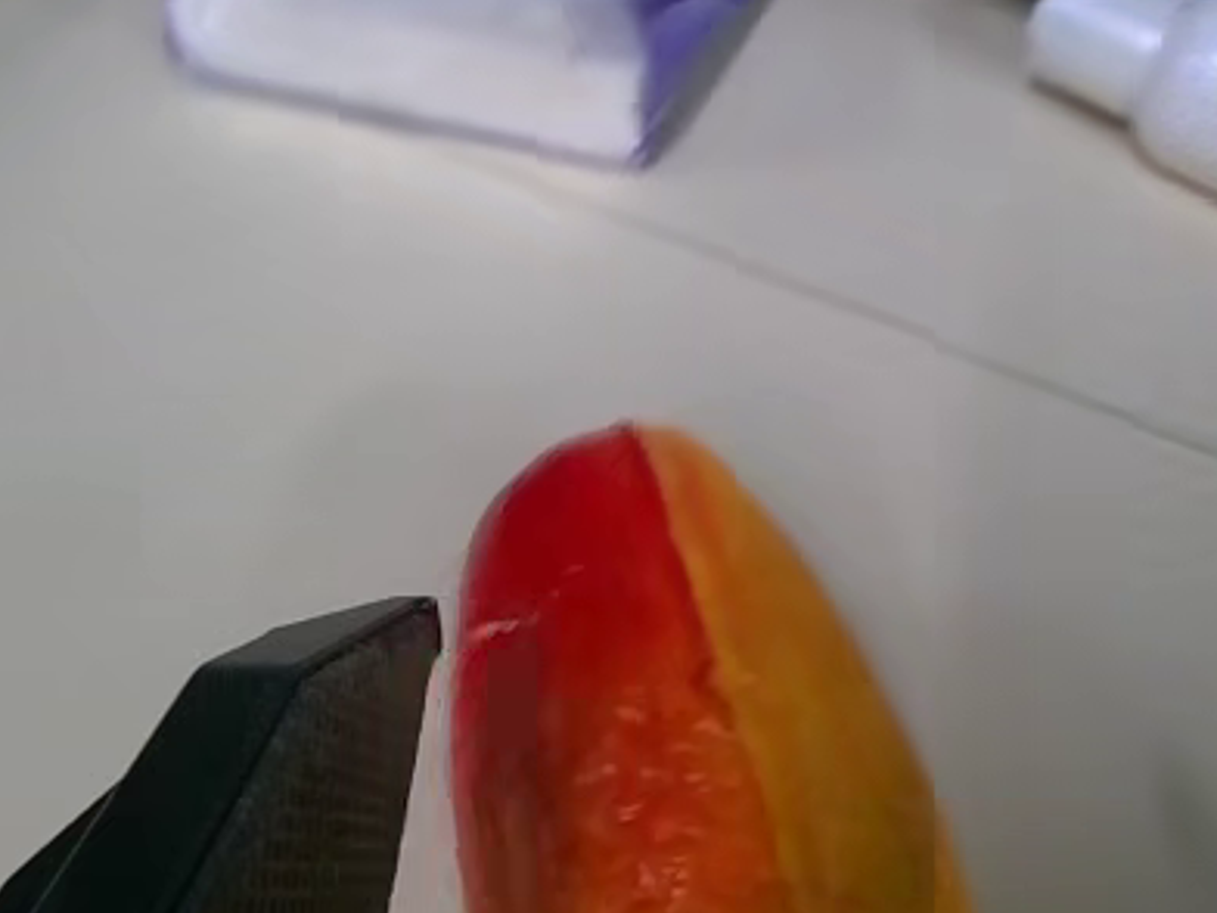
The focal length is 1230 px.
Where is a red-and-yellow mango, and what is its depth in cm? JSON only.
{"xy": [721, 892], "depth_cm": 10.4}
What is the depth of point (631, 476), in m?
0.14
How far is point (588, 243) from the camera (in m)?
0.23
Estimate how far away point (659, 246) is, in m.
0.23
